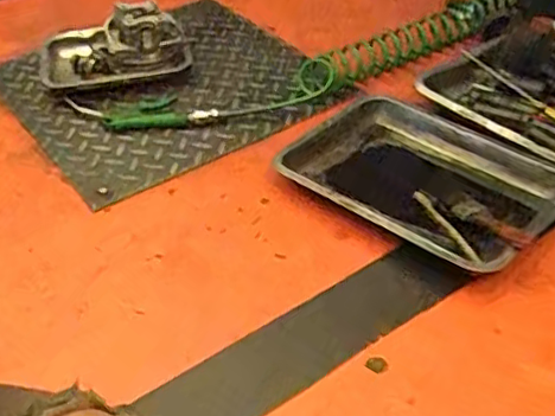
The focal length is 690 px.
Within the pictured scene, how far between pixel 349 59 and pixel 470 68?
21.2cm

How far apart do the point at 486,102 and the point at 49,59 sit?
2.650ft

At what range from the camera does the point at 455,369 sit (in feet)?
2.486

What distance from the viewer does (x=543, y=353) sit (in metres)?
0.785

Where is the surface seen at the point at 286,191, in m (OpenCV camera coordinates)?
(0.012, -0.023, 0.968)

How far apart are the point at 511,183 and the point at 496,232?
17.1 centimetres

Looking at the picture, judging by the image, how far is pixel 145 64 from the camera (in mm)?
1231

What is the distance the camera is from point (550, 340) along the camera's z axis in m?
0.798

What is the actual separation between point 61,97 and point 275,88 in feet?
1.252

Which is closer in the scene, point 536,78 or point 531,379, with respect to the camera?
point 531,379

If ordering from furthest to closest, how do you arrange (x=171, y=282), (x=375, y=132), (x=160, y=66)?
(x=160, y=66) → (x=375, y=132) → (x=171, y=282)

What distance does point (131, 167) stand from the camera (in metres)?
1.049

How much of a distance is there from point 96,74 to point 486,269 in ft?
2.599

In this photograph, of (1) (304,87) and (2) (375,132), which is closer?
(2) (375,132)

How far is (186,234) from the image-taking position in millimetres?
949

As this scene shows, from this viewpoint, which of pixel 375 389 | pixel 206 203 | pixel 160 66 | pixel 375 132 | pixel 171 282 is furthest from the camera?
pixel 160 66

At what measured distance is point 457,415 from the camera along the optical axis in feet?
2.348

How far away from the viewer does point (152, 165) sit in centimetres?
106.0

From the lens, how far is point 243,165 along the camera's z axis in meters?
1.022

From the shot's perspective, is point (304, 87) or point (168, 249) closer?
point (168, 249)

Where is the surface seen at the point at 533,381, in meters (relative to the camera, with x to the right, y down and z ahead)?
(0.276, 0.187, 0.759)

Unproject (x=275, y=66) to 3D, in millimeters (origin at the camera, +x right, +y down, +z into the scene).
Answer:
(-3, -262, 1280)

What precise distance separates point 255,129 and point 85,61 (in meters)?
0.384
